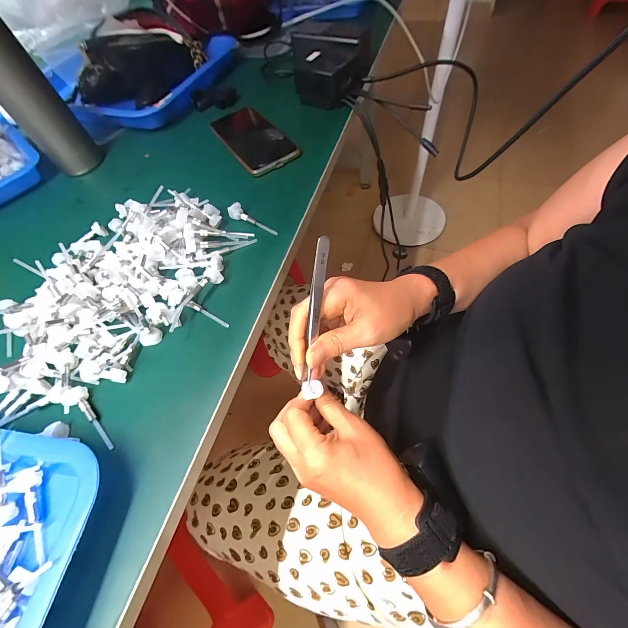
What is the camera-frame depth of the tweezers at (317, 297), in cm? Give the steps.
Opposite edges: (324, 235), (310, 344)
Physical size parallel to the image plane ≈ 8.8 cm
Size in the image = √((324 - 310)² + (344 - 235)²) = 110 px
Focal length ≈ 300 px
Depth = focal length · physical size / size in the image = 300 · 8.8 / 110 = 24.0 cm
